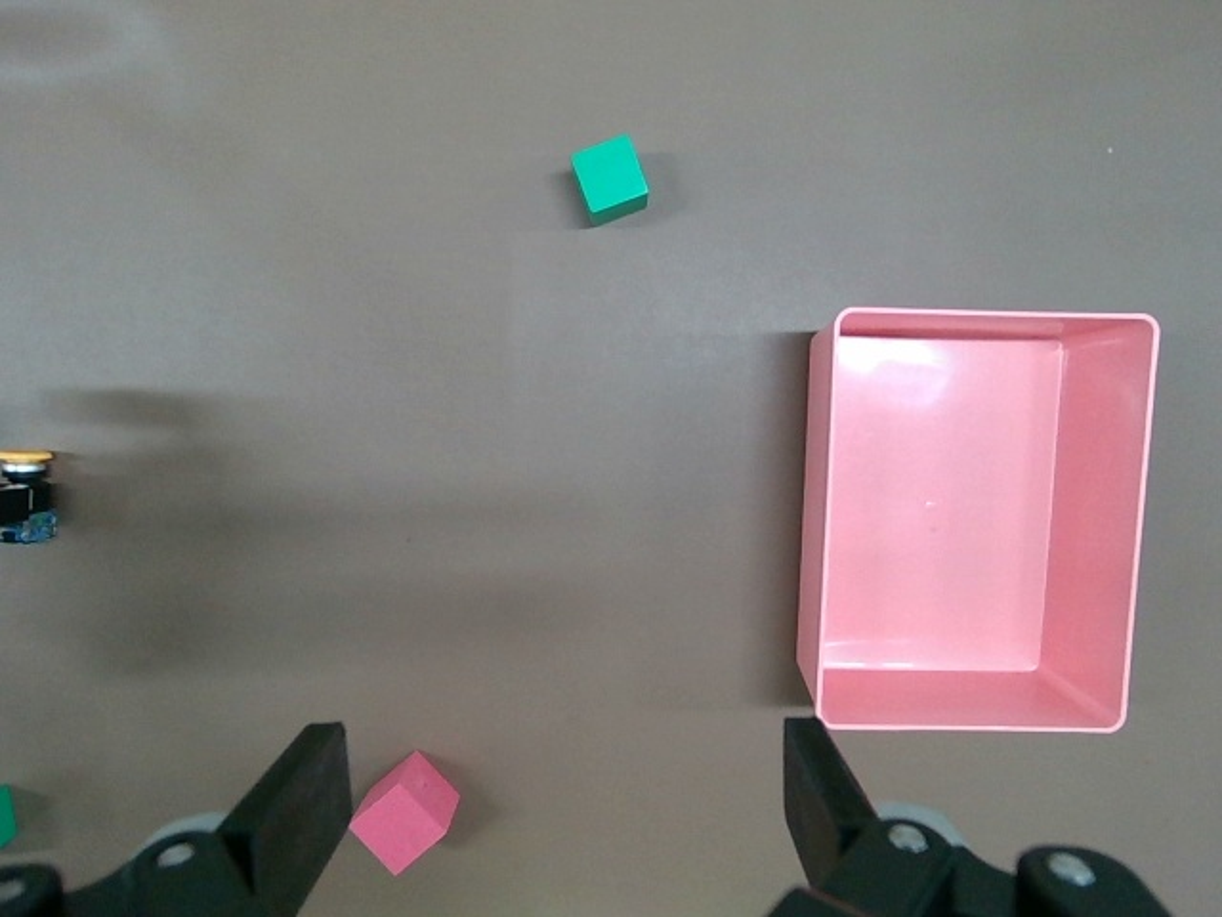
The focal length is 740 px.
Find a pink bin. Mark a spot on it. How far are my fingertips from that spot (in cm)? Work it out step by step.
Where the fingertips would meet: at (566, 730), depth ≈ 16.4 cm
Pink bin: at (825, 516), depth ≈ 56.7 cm
Forward = object depth - fingertip depth = 56.7 - 16.4 = 40.3 cm
Right of the fingertips ≈ 17.2 cm
Down from the fingertips ≈ -1.7 cm
Total distance = √(forward² + right² + down²) = √(40.3² + 17.2² + (-1.7)²) = 43.8 cm
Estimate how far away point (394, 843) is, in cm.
61.5
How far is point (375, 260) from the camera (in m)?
0.63
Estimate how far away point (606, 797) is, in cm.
68.0
